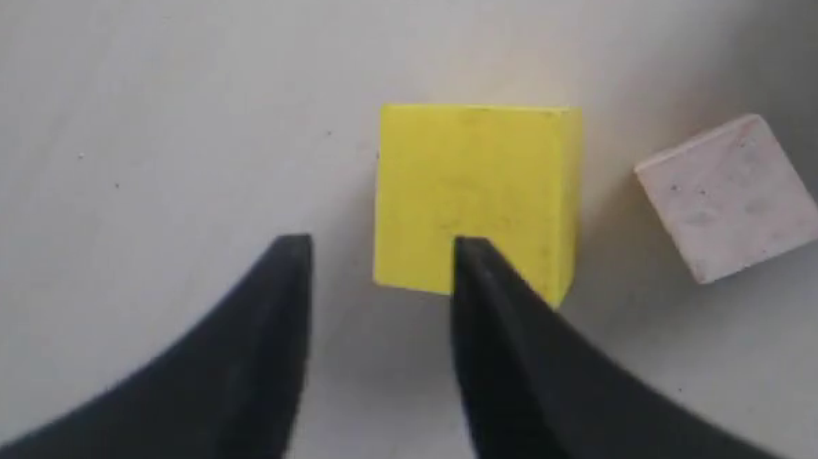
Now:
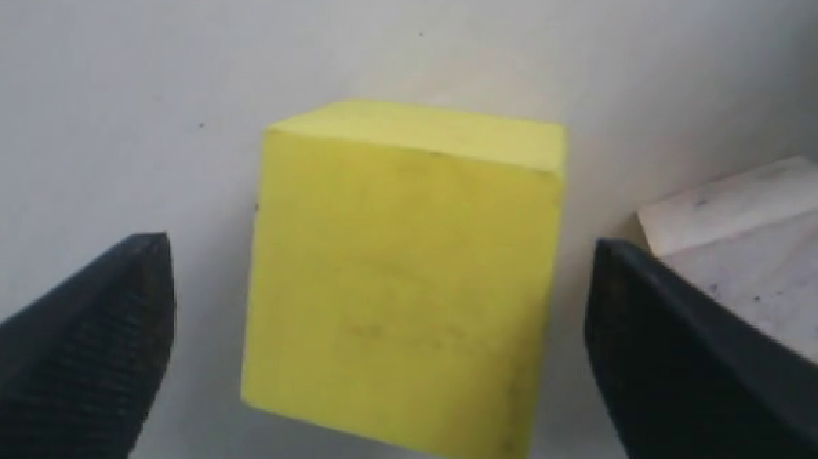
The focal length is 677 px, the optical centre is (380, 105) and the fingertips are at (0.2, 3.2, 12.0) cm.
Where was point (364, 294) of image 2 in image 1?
[447, 202]
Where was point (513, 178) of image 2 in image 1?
[530, 117]
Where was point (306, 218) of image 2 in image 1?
[408, 156]
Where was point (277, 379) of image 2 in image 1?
[397, 264]
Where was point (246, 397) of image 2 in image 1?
[376, 279]
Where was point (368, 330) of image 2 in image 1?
[451, 224]
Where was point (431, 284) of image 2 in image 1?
[487, 191]
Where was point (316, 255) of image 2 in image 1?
[416, 179]
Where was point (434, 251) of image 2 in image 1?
[488, 170]
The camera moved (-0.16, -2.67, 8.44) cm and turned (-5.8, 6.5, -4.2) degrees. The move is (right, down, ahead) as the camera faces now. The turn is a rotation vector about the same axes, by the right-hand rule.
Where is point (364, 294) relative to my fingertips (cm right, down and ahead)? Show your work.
Same point in image 1: (447, 202)
Lens distortion: small
Without the rotation = (447, 202) rotated by (5.8, -6.5, 4.2) degrees = (365, 134)
Disparity in y = 134 − 294 = -160 px
Pixels from centre = 134 − 105 = 29 px
Depth = (focal length × move down − pixels from centre × move ahead) / disparity = (677 × (-2.67) − 29 × 8.44) / (-160) = (-1807.59 − 244.76) / (-160) = -2052.35 / (-160) = 12.8 cm
Right of the camera = (x − centre x) × depth / focal length = (364 − 380) × 12.8 / 677 = -0.3 cm
Down from the camera = (y − centre y) × depth / focal length = (294 − 105) × 12.8 / 677 = 3.6 cm
Offset = (right, down, depth) − fingertips = (-0.3, 3.6, 12.8) − (0.2, 3.2, 12.0) = (-0.5, 0.4, 0.8) cm
Between the fingers? maybe
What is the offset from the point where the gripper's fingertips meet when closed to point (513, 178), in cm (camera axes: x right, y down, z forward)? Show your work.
Same point in image 1: (530, 117)
Lens distortion: small
Without the rotation = (530, 117) rotated by (5.8, -6.5, 4.2) degrees = (453, 57)
Disparity in y = 57 − 178 = -121 px
Pixels from centre = 57 − 105 = -48 px
Depth = (focal length × move down − pixels from centre × move ahead) / disparity = (677 × (-2.67) − (-48) × 8.44) / (-121) = (-1807.59 − (-405.12)) / (-121) = -1402.47 / (-121) = 11.6 cm
Right of the camera = (x − centre x) × depth / focal length = (513 − 380) × 11.6 / 677 = 2.3 cm
Down from the camera = (y − centre y) × depth / focal length = (178 − 105) × 11.6 / 677 = 1.3 cm
Offset = (right, down, depth) − fingertips = (2.3, 1.3, 11.6) − (0.2, 3.2, 12.0) = (2.1, -1.9, -0.4) cm
Between the fingers? no
